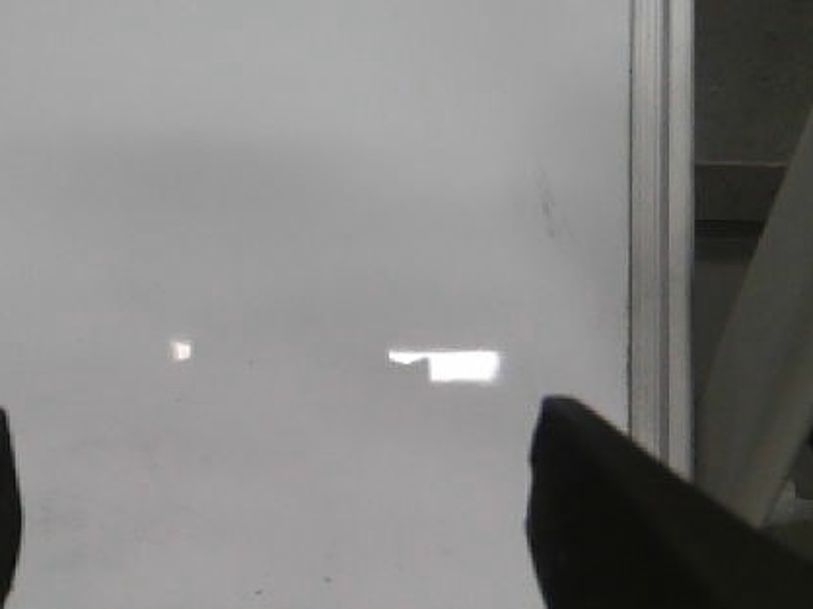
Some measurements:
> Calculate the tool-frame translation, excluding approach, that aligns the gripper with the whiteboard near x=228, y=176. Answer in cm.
Left: 1.6 centimeters, then down: 2.9 centimeters
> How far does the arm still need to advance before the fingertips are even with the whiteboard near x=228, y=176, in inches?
8.1 inches
